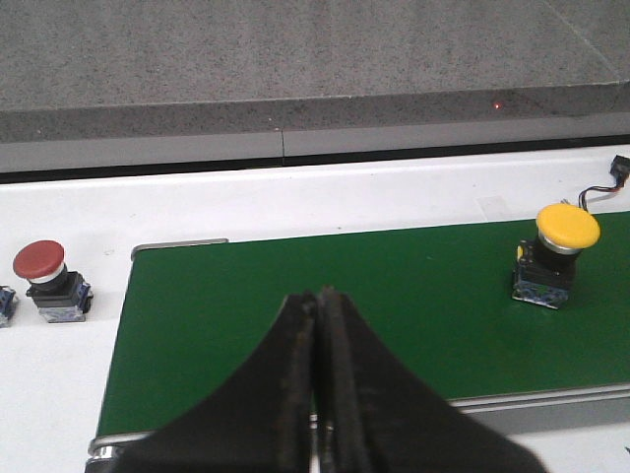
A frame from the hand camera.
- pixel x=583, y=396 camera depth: 32.5 centimeters.
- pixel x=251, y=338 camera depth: 34.3 centimeters.
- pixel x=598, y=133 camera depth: 60.1 centimeters.
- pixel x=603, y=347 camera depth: 33.4 centimeters.
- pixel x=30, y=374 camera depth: 39.6 centimeters.
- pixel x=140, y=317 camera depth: 35.6 centimeters.
